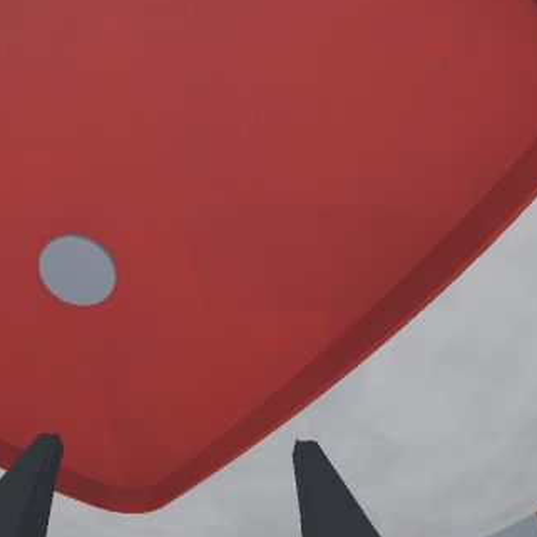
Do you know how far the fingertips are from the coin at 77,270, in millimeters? approximately 55 millimeters
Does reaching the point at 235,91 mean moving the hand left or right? right
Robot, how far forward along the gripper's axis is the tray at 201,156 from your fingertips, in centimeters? approximately 2.9 centimeters
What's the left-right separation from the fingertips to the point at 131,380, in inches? left by 0.7 inches
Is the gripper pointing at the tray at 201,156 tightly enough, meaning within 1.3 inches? no
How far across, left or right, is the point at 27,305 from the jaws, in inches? left by 1.8 inches
